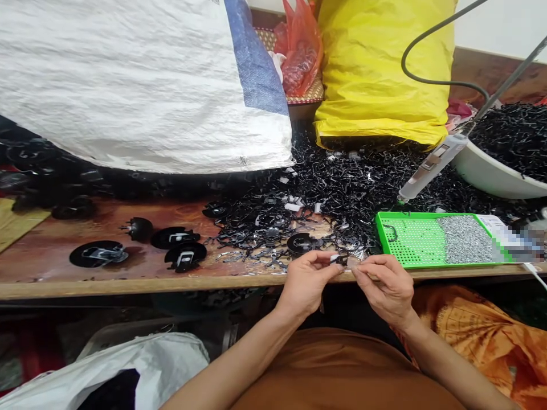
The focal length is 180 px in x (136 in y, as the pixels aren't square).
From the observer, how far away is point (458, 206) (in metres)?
0.333

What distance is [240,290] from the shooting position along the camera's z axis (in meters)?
0.743

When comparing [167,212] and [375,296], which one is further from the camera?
[167,212]

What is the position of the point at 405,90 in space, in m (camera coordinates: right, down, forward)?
(0.298, -0.355, 0.340)

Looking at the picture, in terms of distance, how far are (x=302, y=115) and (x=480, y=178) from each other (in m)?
0.574

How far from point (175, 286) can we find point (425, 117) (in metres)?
0.679

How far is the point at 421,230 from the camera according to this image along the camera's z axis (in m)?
0.312

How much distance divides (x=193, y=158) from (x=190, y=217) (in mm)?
158

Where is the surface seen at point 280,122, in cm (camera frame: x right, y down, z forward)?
(1.8, -21.8, 37.5)

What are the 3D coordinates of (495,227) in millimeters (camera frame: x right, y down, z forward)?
(476, 70, 265)

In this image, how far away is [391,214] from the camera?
322 mm

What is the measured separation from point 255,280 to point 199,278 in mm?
84

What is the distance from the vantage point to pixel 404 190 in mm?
286

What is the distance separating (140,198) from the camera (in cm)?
47.9

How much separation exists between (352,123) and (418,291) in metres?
0.884

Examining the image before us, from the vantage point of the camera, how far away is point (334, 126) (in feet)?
1.324

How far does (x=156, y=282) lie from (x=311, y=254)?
23.8 centimetres

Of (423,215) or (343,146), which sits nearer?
(423,215)

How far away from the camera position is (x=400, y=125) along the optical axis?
349 millimetres

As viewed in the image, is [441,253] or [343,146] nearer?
[441,253]

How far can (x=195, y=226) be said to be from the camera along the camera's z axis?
411 mm
